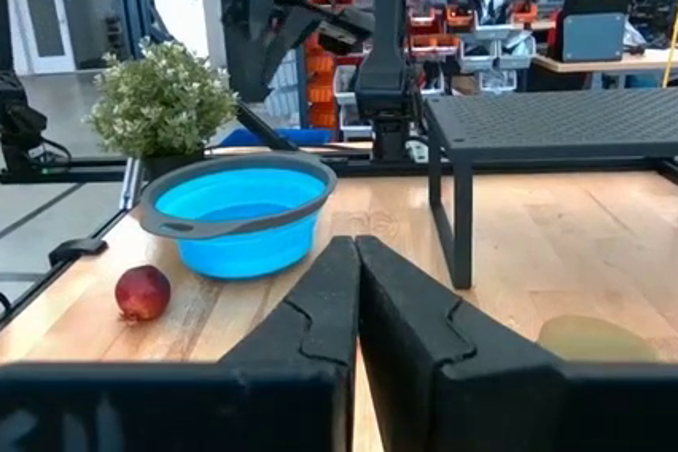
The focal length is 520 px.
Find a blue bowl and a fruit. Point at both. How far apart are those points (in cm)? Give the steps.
Blue bowl: at (237, 204), depth ~ 60.8 cm
Fruit: at (142, 287), depth ~ 44.3 cm
Offset in the image plane ~ 8.6 cm
Depth offset = 60.8 - 44.3 = 16.5 cm
Straight-line distance = sqrt(offset in the image plane**2 + depth offset**2) = sqrt(8.6**2 + 16.5**2) = 18.6 cm
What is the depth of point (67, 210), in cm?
299.7
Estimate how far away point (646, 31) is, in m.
2.65
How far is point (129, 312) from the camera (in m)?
0.44
